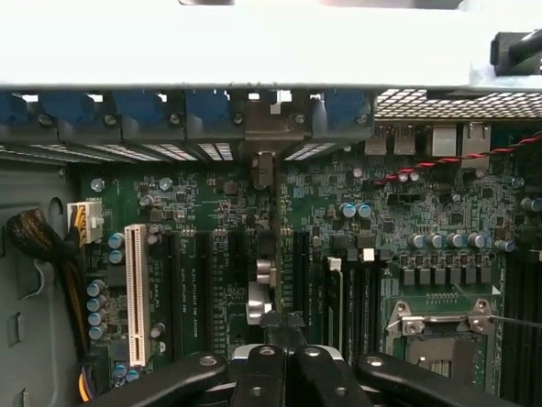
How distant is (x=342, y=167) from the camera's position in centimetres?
23.1

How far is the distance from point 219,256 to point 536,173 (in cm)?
21.6

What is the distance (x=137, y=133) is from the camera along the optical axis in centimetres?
11.5

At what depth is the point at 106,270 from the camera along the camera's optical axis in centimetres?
22.0

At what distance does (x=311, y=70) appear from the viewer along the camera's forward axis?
0.078 meters

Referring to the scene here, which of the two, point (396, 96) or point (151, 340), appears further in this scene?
point (151, 340)

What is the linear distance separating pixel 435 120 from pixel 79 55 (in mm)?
180

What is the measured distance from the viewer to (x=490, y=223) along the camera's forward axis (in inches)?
9.49

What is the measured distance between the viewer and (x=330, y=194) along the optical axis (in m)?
0.232

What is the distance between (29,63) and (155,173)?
0.152 meters

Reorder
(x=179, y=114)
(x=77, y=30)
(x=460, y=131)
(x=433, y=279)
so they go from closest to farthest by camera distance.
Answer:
1. (x=77, y=30)
2. (x=179, y=114)
3. (x=460, y=131)
4. (x=433, y=279)

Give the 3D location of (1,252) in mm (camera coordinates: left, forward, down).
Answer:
(120, 156, 22)

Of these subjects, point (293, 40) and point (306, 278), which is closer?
point (293, 40)

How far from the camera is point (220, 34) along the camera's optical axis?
0.076 metres

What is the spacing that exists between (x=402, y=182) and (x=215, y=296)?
0.459 feet

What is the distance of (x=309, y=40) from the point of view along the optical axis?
0.077 meters

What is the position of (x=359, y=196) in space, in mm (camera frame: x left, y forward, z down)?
(-57, 233, -4)

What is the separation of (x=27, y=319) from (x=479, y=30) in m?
0.214

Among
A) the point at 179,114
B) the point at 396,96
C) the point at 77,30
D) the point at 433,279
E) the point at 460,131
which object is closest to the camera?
the point at 77,30

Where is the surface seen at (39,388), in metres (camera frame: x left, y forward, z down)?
(0.122, 0.182, 0.097)

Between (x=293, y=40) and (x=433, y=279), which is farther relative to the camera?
(x=433, y=279)

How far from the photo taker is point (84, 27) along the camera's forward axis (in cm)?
7.3

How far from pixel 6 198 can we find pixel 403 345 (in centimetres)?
24.3
